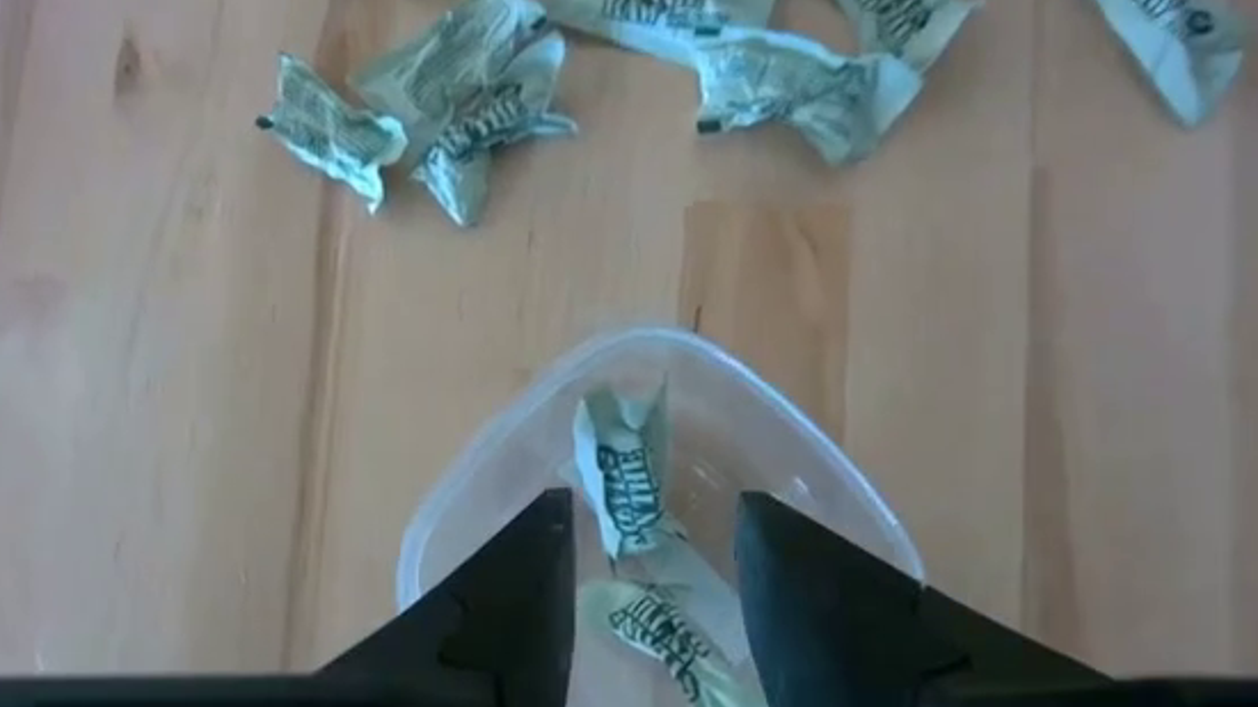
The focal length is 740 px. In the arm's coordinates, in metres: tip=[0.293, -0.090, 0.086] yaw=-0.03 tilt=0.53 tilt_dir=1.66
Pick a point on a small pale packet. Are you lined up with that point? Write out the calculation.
Small pale packet: at (625, 607)
Going straight down, the gripper lands at: (654, 524)
Offset right in the image ≈ -0.007 m
Offset up in the image ≈ -0.020 m
Image right, in the arm's axes = (cos(yaw), sin(yaw)) = (cos(-0.03), sin(-0.03)) = (1.000, -0.030)
Image up, in the arm's axes = (-sin(yaw), cos(yaw)) = (0.030, 1.000)
Move = offset right × image right + offset up × image up = -0.007 × (1.000, -0.030) + (-0.020) × (0.030, 1.000) = (-0.008, -0.020) m
New position = tip + move = (0.293, -0.090) + (-0.008, -0.020) = (0.285, -0.110) m
Length of the move = √((-0.008)² + (-0.020)²) = 0.022 m
Lined up (within 0.02 m)? 0.022 ≥ 0.02, so no
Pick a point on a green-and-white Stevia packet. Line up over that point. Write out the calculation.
Green-and-white Stevia packet: at (774, 76)
Going straight down, the gripper lands at: (654, 524)
Offset right in the image ≈ 0.033 m
Offset up in the image ≈ 0.110 m
Image right, in the arm's axes = (cos(yaw), sin(yaw)) = (cos(-0.03), sin(-0.03)) = (1.000, -0.030)
Image up, in the arm's axes = (-sin(yaw), cos(yaw)) = (0.030, 1.000)
Move = offset right × image right + offset up × image up = 0.033 × (1.000, -0.030) + 0.110 × (0.030, 1.000) = (0.036, 0.109) m
New position = tip + move = (0.293, -0.090) + (0.036, 0.109) = (0.329, 0.019) m
Length of the move = √(0.036² + 0.109²) = 0.115 m
Lined up before the move (within 0.02 m)? 0.115 ≥ 0.02, so no
